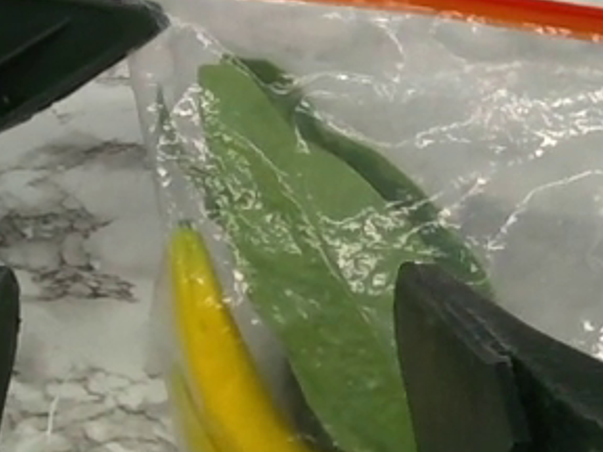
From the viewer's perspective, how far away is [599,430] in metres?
0.076

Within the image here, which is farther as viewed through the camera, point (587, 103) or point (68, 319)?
point (68, 319)

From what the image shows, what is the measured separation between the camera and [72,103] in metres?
0.542

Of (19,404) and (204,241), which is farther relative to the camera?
(19,404)

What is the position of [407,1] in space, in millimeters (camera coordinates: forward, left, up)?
(325, -41, 89)

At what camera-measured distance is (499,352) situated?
0.101 m

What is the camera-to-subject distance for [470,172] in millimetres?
317

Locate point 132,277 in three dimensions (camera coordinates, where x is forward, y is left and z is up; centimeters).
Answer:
(46.7, 9.7, -2.9)

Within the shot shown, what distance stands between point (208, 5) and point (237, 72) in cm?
3.3

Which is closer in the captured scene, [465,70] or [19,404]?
[465,70]

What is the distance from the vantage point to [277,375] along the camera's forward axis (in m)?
0.322

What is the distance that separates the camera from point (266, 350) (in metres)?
0.322

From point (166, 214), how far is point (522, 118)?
14.8cm

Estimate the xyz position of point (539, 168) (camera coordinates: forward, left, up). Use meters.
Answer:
(0.321, -0.090, 0.022)

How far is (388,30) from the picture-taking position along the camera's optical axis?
0.332 metres

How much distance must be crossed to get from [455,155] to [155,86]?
12.8 centimetres

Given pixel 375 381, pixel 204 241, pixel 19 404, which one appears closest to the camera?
pixel 375 381

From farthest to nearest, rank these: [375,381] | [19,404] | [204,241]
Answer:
[19,404] → [204,241] → [375,381]

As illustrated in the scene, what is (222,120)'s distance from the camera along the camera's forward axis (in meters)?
0.328

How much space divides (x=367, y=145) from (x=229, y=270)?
73mm

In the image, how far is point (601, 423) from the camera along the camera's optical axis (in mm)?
78

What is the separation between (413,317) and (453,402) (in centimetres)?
2.4

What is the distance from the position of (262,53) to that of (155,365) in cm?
18.8
